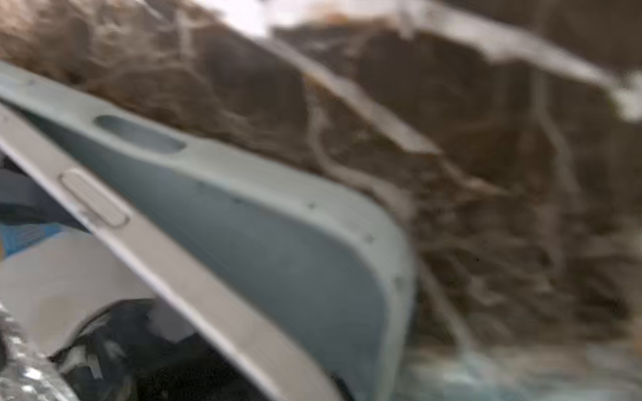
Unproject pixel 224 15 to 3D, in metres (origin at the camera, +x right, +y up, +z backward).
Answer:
(-0.016, 0.028, -0.077)

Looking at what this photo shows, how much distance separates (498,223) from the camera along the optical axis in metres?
0.07

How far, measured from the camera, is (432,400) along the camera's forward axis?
9.7cm

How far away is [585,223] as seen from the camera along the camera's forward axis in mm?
70

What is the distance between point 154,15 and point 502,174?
0.200 ft

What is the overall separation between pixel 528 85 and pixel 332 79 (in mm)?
25

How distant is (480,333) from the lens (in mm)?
86

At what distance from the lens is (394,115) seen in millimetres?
74

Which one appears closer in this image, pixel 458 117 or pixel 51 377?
pixel 458 117

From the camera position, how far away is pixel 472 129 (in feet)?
0.23

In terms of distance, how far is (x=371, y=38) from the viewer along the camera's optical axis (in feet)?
0.23

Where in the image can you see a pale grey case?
[273,249]

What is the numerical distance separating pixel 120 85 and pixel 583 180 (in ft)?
0.26

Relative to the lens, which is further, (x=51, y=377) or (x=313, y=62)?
(x=51, y=377)

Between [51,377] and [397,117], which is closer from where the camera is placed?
[397,117]

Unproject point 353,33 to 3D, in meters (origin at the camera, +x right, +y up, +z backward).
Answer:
(0.004, 0.022, -0.070)

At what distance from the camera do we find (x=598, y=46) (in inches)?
2.35

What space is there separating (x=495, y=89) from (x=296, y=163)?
0.03 m
